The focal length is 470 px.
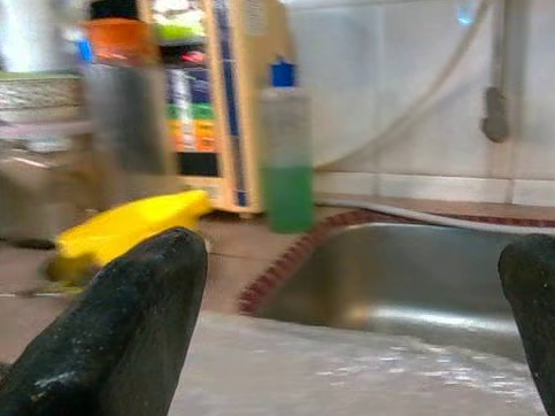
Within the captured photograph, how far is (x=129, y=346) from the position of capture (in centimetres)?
6.4

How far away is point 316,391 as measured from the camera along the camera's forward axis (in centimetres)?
25.1

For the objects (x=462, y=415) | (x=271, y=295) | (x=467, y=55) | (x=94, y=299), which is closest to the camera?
(x=94, y=299)

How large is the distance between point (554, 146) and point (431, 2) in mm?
246

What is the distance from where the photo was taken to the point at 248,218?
1.997ft

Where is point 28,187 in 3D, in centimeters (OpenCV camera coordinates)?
(-27.4, -2.2, 53.0)

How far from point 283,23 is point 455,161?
298mm

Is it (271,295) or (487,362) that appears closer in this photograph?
(487,362)

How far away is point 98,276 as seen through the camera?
7.6 centimetres

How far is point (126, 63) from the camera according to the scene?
20.58 inches

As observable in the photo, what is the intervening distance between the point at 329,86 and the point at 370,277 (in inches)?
11.06

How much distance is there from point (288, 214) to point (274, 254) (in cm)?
6.7

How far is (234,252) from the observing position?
0.511 metres

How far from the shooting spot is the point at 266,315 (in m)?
0.417

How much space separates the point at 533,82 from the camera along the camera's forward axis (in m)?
0.560

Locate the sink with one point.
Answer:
(403,284)

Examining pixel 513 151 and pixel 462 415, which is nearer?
pixel 462 415

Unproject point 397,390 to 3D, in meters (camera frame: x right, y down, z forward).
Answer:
(0.065, 0.099, 0.242)
